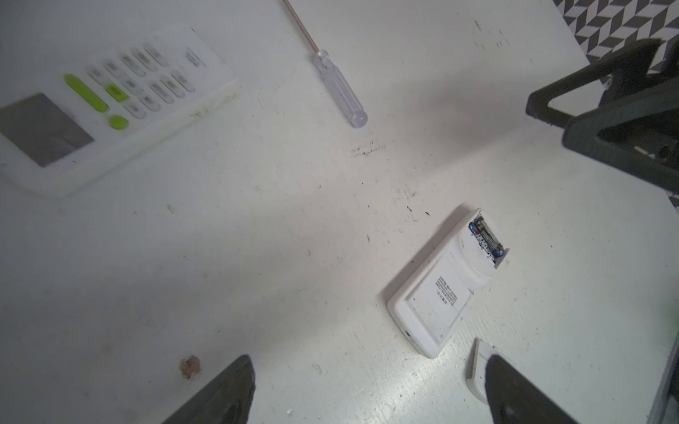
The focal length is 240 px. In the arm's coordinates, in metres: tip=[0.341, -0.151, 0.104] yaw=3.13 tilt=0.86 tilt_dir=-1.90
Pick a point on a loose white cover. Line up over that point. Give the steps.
Loose white cover: pixel (477, 367)
Spot straight below the gripper: (318, 345)
Gap right in the image: about 0.140 m
Gap up in the image: about -0.022 m
Image right, in the arm's axes = (cos(yaw), sin(yaw)) = (cos(3.13), sin(3.13)) = (-1.000, 0.012)
Image up, in the arm's axes = (-sin(yaw), cos(yaw)) = (-0.012, -1.000)
Move = gap right * image right + gap up * image up = 0.140 * (-1.000, 0.012) + (-0.022) * (-0.012, -1.000) = (-0.140, 0.024) m
New position = tip + move = (0.341, -0.151) + (-0.140, 0.024) = (0.201, -0.127) m
Distance to move = sqrt((-0.140)^2 + 0.024^2) = 0.142 m
Lined up before moving (within 0.02 m)? 0.142 >= 0.02, so no
